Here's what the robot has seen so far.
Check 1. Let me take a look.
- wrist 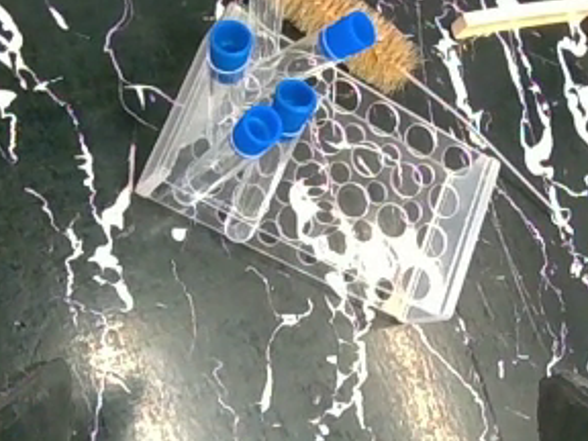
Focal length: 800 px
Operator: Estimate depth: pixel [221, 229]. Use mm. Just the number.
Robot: 321
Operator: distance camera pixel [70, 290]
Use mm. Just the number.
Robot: 299
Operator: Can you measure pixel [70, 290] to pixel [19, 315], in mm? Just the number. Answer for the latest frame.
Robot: 20
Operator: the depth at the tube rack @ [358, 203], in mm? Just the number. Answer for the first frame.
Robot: 350
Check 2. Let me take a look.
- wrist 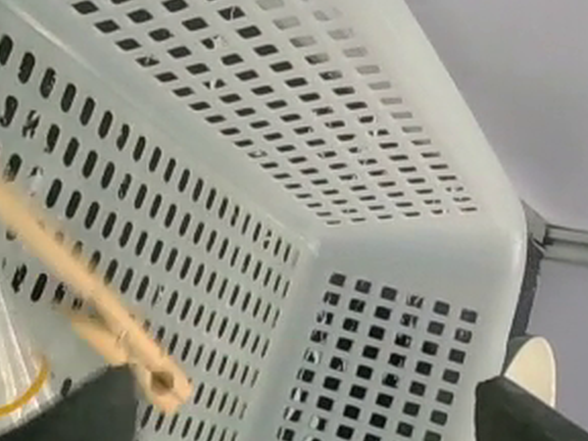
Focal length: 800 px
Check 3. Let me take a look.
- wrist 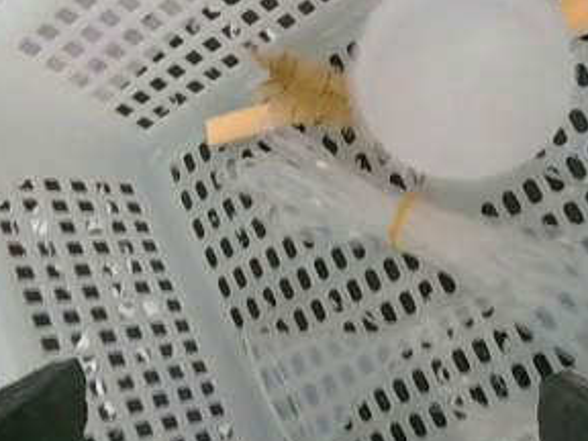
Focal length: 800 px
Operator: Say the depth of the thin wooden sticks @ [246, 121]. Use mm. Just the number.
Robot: 353
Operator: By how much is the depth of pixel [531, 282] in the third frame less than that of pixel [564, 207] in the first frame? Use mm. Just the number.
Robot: 87
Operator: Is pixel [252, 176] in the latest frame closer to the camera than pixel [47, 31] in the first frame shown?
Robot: no
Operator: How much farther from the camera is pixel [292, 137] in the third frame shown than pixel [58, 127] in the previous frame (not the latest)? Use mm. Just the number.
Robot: 81
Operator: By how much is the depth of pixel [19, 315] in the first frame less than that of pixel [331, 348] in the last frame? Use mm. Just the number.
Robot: 51
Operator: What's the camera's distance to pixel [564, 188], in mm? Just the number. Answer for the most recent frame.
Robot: 311
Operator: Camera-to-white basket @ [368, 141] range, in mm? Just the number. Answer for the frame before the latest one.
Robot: 321
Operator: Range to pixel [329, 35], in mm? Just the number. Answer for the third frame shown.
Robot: 362
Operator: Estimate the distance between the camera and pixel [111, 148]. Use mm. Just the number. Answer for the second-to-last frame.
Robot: 295
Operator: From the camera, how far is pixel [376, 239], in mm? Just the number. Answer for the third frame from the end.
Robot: 349
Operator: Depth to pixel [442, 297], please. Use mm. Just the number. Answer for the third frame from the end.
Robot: 320
